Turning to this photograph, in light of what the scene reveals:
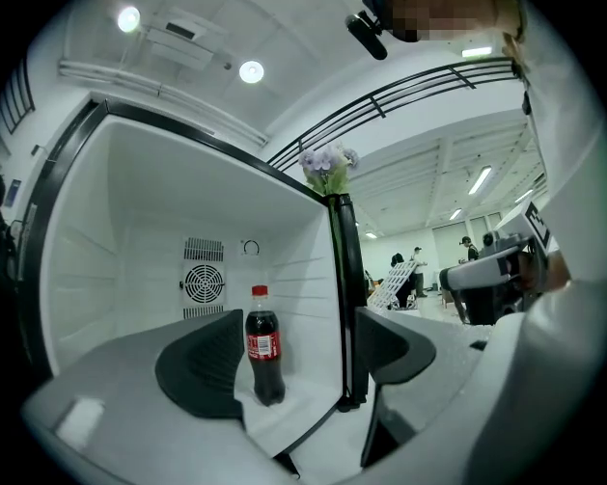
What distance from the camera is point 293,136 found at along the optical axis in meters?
2.914

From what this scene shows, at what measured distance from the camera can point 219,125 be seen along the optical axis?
2892mm

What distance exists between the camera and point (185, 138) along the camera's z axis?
0.114 meters

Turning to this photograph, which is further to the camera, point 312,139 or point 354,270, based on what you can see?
point 312,139

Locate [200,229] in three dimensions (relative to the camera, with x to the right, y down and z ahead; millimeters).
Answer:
(-234, -30, 289)

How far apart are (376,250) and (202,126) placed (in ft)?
23.116

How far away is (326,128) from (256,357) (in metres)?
3.192

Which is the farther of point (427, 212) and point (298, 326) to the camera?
point (427, 212)

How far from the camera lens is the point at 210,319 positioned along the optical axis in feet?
0.203

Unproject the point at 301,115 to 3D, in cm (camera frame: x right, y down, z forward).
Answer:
(-4.7, -319.7, 293.9)

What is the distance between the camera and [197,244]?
282 mm

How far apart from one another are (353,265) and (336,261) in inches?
1.43

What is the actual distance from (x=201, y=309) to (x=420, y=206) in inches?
184.95

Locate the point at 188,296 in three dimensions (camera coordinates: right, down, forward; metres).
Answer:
(-0.235, 0.112, 0.243)

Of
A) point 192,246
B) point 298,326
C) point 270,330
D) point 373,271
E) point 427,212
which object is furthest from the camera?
point 373,271

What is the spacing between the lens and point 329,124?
7.466 ft

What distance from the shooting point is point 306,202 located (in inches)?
11.08

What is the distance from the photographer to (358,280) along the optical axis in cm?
27.0

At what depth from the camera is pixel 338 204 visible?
30.8 cm

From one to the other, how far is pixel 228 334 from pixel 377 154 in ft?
7.398

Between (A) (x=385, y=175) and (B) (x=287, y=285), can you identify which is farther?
(A) (x=385, y=175)

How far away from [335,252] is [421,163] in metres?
2.854

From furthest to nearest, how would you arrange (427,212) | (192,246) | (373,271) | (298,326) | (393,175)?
(373,271) → (427,212) → (393,175) → (298,326) → (192,246)
